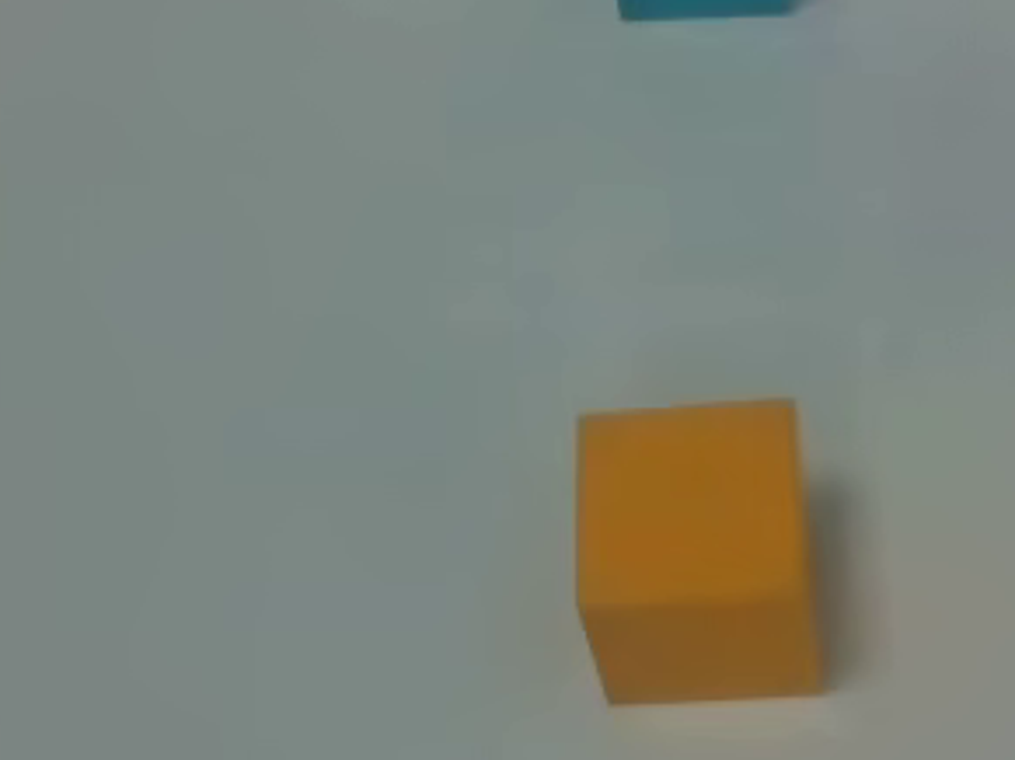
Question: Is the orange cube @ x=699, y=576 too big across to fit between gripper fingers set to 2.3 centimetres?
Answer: yes

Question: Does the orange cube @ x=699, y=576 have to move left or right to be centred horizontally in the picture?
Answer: left

